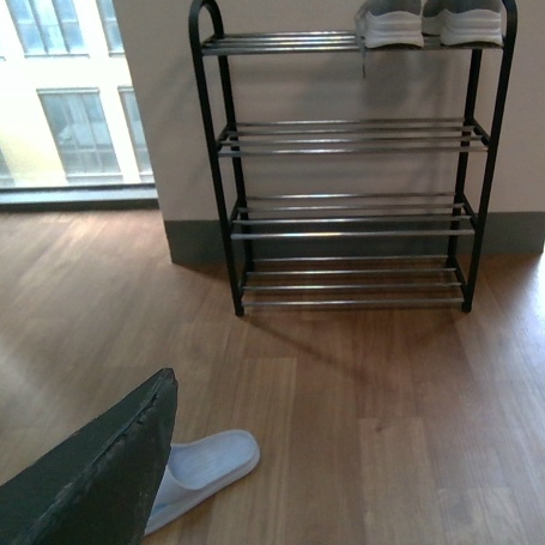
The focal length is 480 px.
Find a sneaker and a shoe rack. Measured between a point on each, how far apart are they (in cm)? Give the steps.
Sneaker: at (462, 14), depth ≈ 64.1 cm
Shoe rack: at (421, 213), depth ≈ 111.4 cm
Offset across the image ≈ 20.7 cm
Depth offset = 111.4 - 64.1 = 47.3 cm
Distance = √(offset across the image² + depth offset²) = √(20.7² + 47.3²) = 51.6 cm
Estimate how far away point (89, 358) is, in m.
0.878
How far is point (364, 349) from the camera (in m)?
0.894
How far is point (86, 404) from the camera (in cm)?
78.8
